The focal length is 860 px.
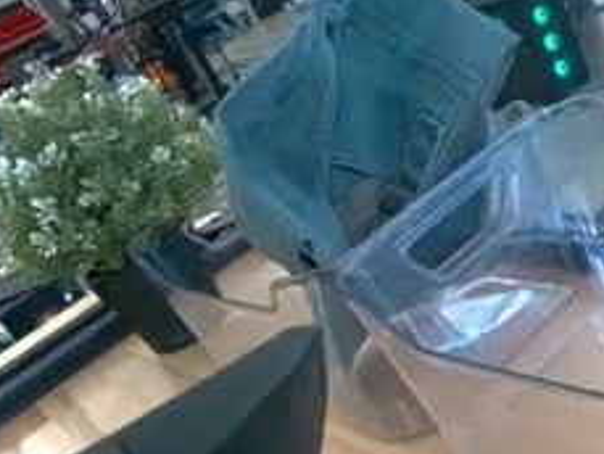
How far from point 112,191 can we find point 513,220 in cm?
28.2

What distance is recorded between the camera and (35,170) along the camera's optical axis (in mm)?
587

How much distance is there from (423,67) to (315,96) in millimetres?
66

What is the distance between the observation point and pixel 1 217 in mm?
608

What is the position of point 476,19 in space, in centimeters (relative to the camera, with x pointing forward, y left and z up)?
(44.1, -9.1, 10.8)

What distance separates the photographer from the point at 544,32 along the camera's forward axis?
325.4 cm

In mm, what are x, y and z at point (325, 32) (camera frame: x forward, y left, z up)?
(414, -13, 92)

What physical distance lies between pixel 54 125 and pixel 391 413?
0.315m

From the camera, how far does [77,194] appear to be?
0.591 meters

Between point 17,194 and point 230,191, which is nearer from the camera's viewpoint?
point 230,191

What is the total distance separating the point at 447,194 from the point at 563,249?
3.75 inches

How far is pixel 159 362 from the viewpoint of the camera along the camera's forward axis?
67.6 cm

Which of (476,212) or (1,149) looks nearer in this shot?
(476,212)

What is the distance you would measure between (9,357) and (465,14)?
1.804 feet

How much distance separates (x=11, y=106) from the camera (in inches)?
24.56

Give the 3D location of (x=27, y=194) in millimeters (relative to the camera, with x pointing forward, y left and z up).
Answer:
(590, 169, 21)

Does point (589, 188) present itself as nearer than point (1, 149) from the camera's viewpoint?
Yes

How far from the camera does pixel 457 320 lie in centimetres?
41.8

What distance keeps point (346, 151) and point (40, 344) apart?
0.473 m

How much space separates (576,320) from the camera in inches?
16.97

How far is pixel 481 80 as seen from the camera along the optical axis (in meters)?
0.430
